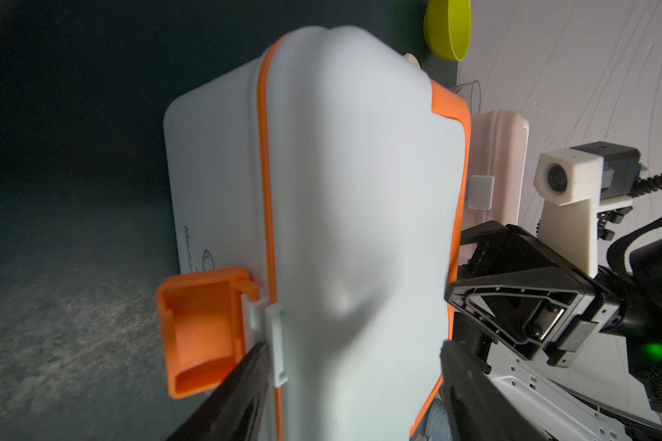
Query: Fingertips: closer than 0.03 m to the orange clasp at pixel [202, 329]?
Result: no
